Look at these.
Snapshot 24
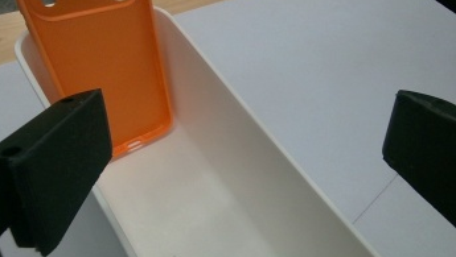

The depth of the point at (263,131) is 0.162 meters.
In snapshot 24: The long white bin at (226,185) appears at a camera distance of 0.232 meters.
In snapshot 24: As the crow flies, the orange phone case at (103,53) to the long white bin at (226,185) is 0.134 meters.
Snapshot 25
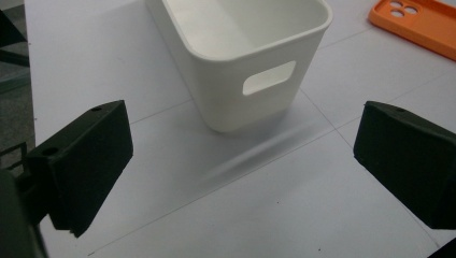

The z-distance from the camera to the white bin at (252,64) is 0.139 meters.
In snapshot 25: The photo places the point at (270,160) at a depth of 0.196 meters.
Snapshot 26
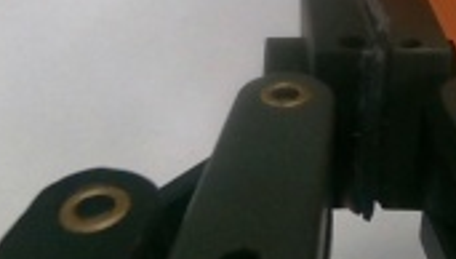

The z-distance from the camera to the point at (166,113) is 0.253 meters.
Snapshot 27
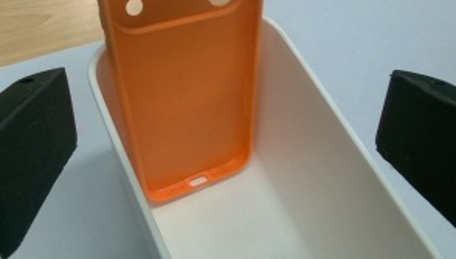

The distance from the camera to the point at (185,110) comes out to 0.183 meters.
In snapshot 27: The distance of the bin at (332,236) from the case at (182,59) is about 0.121 meters.
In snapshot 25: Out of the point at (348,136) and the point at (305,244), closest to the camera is the point at (305,244).
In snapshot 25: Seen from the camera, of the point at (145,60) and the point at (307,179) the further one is the point at (145,60).
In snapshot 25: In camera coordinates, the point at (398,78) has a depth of 0.240 meters.
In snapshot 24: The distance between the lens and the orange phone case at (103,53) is 0.194 meters.
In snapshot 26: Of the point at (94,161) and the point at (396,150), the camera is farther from the point at (94,161).
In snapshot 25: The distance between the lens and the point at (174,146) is 0.205 meters.
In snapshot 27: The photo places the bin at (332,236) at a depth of 0.185 meters.
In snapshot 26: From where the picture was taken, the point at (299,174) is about 0.067 meters away.
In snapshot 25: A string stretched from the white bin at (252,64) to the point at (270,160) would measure 0.089 meters.
